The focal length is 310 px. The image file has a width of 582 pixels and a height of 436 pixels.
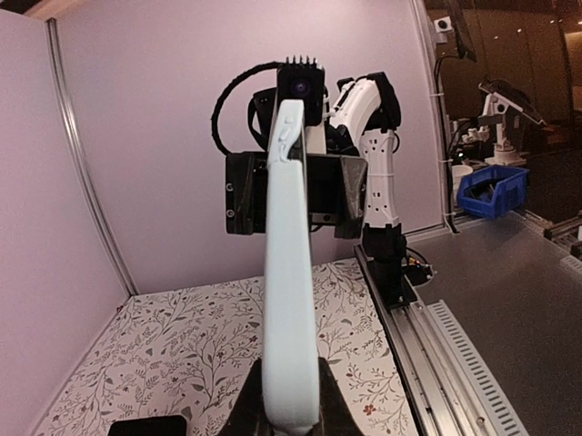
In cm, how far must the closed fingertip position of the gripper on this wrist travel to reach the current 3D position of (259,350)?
51.8

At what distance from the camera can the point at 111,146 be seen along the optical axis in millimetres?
787

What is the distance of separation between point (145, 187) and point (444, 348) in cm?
82.9

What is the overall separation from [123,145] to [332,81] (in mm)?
601

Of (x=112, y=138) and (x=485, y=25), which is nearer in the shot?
(x=112, y=138)

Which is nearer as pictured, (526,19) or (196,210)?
(196,210)

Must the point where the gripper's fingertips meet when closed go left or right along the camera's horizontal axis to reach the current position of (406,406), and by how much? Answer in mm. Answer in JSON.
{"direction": "right", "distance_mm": 168}

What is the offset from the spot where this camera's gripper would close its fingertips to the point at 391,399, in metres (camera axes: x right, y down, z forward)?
(0.152, 0.221, 0.290)

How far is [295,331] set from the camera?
6.3cm

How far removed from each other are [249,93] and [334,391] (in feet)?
2.506

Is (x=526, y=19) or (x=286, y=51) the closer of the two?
(x=286, y=51)

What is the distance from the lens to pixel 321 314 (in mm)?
625

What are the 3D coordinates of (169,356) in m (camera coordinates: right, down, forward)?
(-0.252, 0.305, 0.582)

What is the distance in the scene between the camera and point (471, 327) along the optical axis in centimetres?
46.1

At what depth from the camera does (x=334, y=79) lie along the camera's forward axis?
2.385ft

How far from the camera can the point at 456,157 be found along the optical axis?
1.147 m

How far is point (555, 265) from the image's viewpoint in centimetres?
51.5

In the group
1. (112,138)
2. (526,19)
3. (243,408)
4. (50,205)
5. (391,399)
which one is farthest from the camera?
(526,19)

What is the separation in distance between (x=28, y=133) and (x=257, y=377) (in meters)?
0.878

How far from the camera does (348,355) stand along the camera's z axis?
0.494 metres

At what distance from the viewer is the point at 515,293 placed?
0.493 meters

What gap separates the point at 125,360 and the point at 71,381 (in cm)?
15.3

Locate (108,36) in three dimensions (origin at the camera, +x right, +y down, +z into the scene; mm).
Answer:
(-511, -505, 683)

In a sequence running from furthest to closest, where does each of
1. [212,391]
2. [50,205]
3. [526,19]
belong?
[526,19] → [50,205] → [212,391]

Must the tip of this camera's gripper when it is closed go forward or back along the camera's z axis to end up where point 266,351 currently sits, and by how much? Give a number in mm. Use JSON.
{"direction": "back", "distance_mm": 32}

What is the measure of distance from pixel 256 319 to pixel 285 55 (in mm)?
635

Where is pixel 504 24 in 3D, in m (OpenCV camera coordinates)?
(2.778, -2.427, 2.795)
